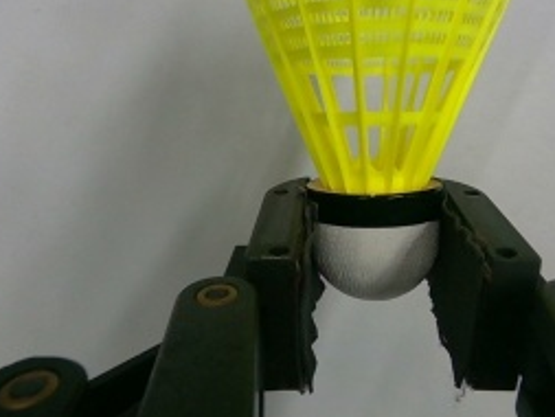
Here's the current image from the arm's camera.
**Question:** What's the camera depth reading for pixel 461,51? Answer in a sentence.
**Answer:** From where the picture was taken, pixel 461,51 is about 0.078 m away.

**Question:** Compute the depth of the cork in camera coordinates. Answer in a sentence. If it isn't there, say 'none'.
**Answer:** The distance from the camera to the cork comes out to 0.088 m.

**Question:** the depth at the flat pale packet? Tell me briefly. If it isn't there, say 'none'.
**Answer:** none

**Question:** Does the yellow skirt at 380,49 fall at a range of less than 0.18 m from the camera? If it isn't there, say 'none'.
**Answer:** yes

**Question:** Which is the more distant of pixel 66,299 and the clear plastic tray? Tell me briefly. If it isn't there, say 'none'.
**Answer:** none

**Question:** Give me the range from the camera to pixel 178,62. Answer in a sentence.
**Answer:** From where the picture was taken, pixel 178,62 is about 0.155 m away.

